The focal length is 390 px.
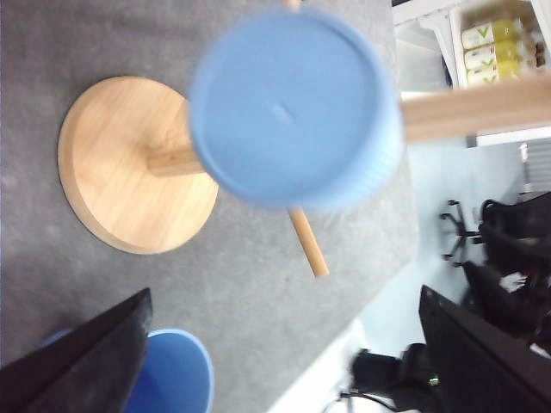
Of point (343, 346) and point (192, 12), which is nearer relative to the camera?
point (192, 12)

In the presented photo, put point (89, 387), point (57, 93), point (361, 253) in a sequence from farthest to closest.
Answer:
1. point (361, 253)
2. point (57, 93)
3. point (89, 387)

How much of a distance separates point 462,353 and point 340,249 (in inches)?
20.85

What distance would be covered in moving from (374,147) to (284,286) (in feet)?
1.210

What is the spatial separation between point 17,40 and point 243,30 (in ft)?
0.678

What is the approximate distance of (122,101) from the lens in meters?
0.325

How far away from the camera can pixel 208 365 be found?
25.7 cm

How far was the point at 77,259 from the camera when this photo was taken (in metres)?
0.299

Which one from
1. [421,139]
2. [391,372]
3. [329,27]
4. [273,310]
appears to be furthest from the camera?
[391,372]

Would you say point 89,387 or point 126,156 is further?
point 126,156

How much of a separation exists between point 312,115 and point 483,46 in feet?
5.221

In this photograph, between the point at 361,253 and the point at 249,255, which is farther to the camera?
the point at 361,253

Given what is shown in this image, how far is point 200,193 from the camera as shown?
384 millimetres

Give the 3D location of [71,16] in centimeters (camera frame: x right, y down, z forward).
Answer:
(-16.8, -14.8, 30.6)

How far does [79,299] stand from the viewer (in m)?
0.299

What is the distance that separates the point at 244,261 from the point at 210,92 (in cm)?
30.1

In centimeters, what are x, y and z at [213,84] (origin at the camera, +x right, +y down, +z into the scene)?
(-3.1, -5.2, 16.9)

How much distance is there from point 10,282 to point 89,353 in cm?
22.8

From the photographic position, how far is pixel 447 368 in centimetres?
10.5

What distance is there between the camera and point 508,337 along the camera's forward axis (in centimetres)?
9.0

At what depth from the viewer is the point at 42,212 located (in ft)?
0.928

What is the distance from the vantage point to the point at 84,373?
8.5 centimetres

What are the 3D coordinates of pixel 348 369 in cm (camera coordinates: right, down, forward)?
(9.7, 25.7, 61.7)
